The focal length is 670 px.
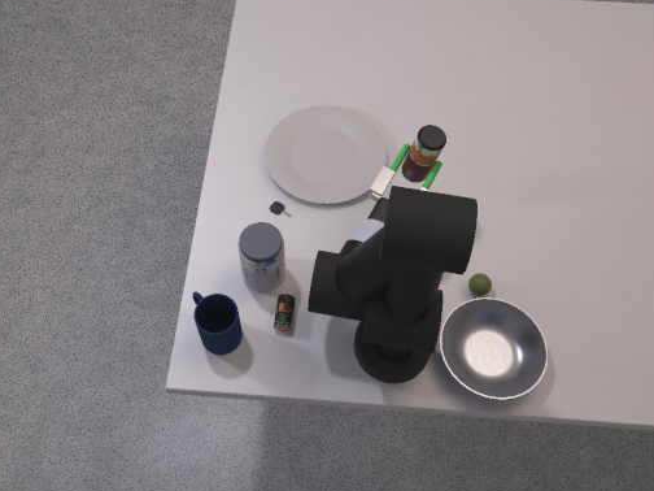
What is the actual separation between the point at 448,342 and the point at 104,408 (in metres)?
1.175

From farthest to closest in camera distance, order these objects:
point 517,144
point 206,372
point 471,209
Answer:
point 517,144 > point 206,372 > point 471,209

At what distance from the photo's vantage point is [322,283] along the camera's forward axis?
108.6 centimetres

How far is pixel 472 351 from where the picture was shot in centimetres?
123.5

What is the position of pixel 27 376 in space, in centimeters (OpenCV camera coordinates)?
(-90.3, 39.4, 198.4)

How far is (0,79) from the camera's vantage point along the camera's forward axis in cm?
255.3

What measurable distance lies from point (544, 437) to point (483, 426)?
0.572 feet

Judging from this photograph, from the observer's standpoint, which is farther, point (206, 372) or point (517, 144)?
point (517, 144)

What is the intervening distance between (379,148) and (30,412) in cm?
130.2

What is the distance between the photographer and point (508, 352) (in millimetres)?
1237

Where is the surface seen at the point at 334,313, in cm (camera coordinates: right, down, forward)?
(1.2, 11.3, 111.1)

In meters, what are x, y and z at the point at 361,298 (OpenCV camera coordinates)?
(0.055, 0.084, 1.068)

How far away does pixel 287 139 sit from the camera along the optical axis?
1453mm

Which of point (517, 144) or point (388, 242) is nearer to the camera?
point (388, 242)

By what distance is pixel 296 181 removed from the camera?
1.398 metres

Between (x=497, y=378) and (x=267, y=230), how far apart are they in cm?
48.9

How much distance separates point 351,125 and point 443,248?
2.187 ft

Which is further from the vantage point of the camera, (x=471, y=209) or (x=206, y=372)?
(x=206, y=372)

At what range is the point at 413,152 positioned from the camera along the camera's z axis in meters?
1.223

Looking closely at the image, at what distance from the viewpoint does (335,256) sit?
1.114 meters

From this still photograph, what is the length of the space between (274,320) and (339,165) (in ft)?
1.271

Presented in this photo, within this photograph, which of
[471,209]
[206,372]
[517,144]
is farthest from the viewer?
[517,144]

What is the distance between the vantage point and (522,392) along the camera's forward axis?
3.811 ft
